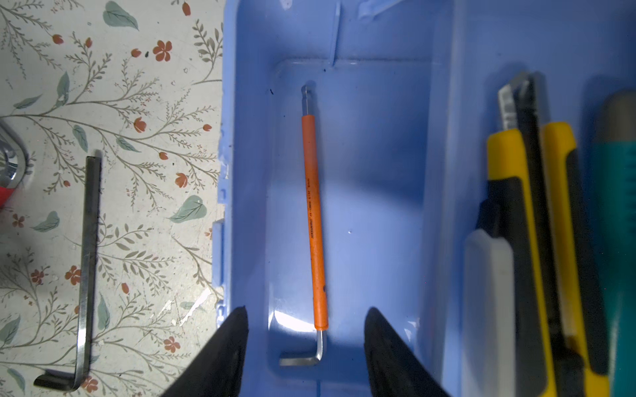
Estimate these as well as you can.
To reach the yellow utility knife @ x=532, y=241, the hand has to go right.
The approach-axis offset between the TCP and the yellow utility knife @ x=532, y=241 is 0.010 m.
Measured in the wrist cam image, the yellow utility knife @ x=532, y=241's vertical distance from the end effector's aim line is 0.031 m up.
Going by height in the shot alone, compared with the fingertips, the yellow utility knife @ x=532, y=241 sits higher.
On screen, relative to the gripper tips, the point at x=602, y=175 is higher.
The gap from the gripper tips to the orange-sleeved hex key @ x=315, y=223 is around 0.085 m.
